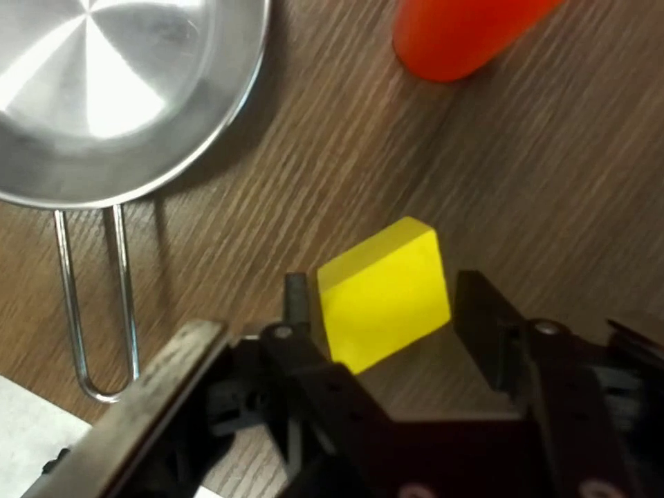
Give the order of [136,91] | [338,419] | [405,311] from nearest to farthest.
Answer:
[338,419], [405,311], [136,91]

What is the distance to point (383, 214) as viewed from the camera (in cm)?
19.5

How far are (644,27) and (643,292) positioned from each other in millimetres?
97

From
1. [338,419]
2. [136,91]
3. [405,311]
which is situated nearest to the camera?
[338,419]

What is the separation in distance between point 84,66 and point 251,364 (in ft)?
0.447

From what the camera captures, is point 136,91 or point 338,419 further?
point 136,91

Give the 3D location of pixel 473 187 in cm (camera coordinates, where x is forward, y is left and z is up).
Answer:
(19.4, -5.3, 2.3)

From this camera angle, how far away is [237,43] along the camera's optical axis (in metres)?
0.173

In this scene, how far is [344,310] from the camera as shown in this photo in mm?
147

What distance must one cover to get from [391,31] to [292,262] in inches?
3.63

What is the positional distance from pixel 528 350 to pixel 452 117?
10.2 centimetres

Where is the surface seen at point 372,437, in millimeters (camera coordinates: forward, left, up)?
(83, -6, -31)

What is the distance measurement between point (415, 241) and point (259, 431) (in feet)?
0.236

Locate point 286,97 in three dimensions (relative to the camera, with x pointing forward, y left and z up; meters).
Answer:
(0.187, 0.017, 0.056)

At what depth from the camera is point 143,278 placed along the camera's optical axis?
0.195 metres

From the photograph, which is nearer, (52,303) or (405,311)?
(405,311)

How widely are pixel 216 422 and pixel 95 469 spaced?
0.070 feet

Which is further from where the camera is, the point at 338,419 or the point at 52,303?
the point at 52,303

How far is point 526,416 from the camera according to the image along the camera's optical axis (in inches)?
3.57

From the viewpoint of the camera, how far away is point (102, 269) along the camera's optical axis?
0.192 m

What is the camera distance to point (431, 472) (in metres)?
0.075

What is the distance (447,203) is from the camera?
7.67 inches

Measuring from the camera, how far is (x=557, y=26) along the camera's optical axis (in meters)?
0.186
